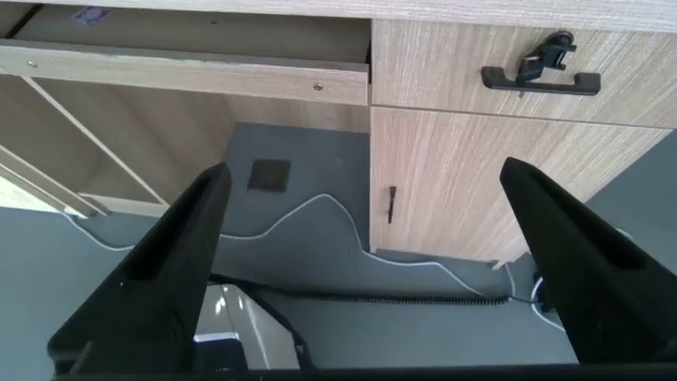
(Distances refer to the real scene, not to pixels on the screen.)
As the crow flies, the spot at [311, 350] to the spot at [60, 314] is 22.0 in.
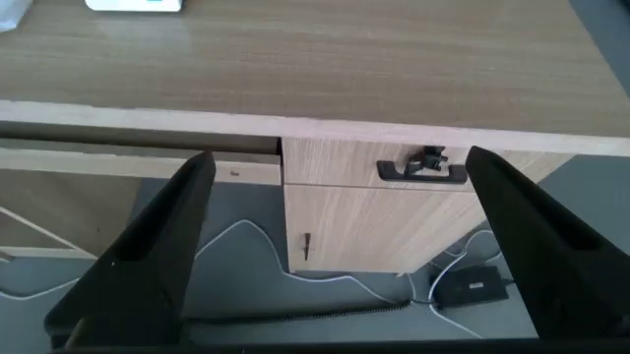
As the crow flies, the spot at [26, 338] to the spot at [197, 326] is 14.1 in.
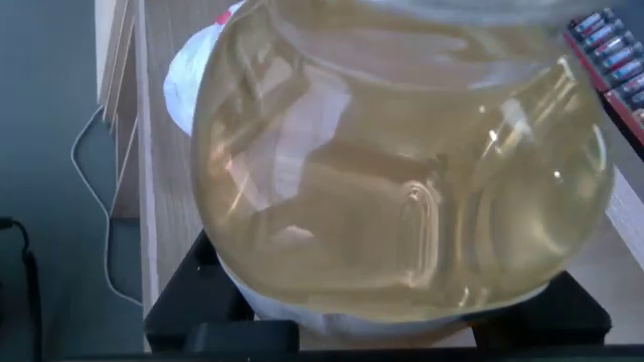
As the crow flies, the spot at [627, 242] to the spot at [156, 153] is 17.8 in.
